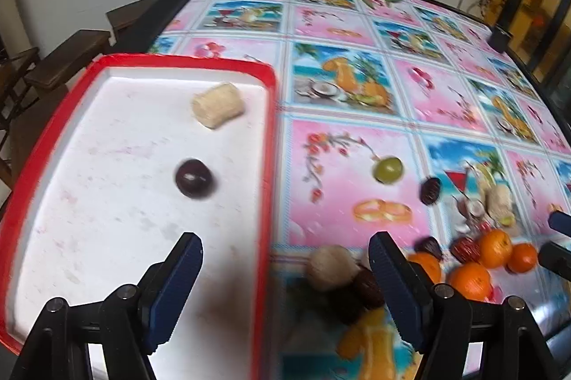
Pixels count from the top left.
To drag a cursor across this photo from the dark fruit at (193, 178) to the green fruit at (388, 170), which way would you move the mouse, right or left?
=> right
In the camera's view, which way would the dark fruit at (193, 178) need to slide to line up with the green fruit at (388, 170): left or right?
=> right
